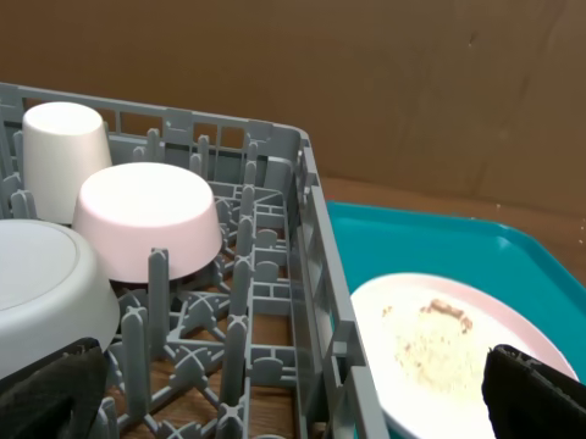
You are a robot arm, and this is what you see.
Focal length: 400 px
1. The white cup seen at [66, 140], left or right of the fingertips, and how much in mm?
Left: 177 mm.
2. How far is the bowl seen at [9, 294] laterally from where the fingertips are in mm?
Left: 143 mm.
3. In this picture, how far from the camera is the white cup seen at [66, 140] in mm?
303 mm.
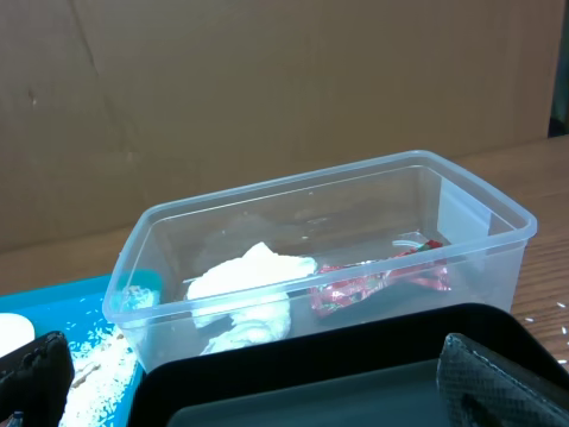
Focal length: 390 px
4. The teal tray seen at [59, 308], left or right of the fingertips, and how much in mm?
Left: 231 mm.
5. In this picture, how far from the camera is the teal tray in mm?
455 mm.
